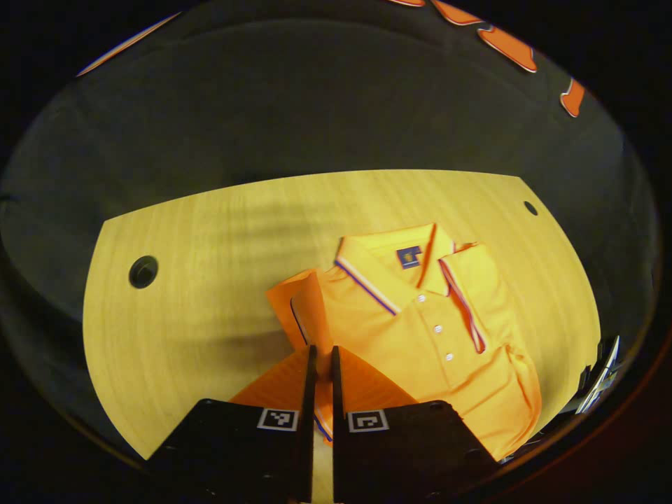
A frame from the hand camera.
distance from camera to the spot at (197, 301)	9.4 in
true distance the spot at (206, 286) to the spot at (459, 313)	13.5 in
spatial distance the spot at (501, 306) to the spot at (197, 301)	17.1 in
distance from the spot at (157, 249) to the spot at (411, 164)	19.2 in
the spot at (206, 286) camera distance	9.9 in
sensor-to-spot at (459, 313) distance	10.5 in
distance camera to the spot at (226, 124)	8.9 in
